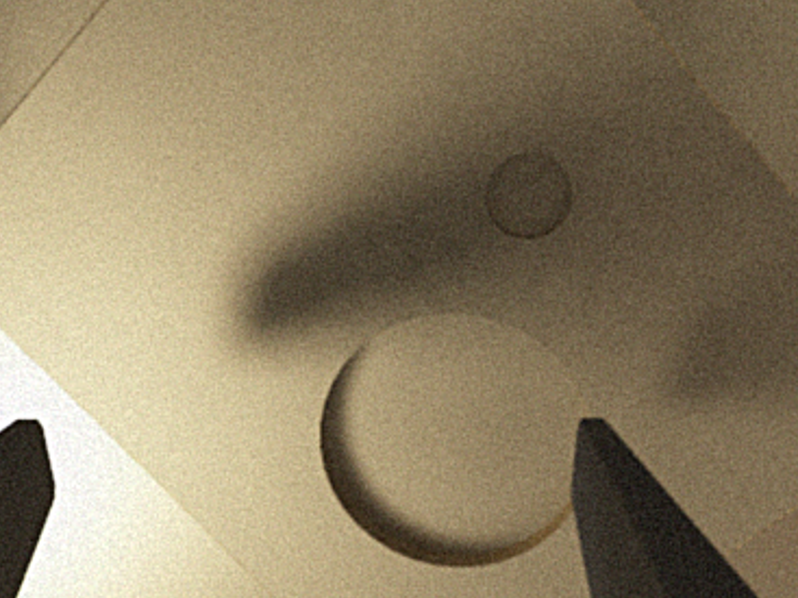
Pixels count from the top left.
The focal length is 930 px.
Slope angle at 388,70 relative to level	0 deg
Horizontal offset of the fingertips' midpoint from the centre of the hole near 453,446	1.9 centimeters
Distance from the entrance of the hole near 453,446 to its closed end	0.5 centimeters
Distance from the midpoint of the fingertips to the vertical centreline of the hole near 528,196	4.4 centimeters
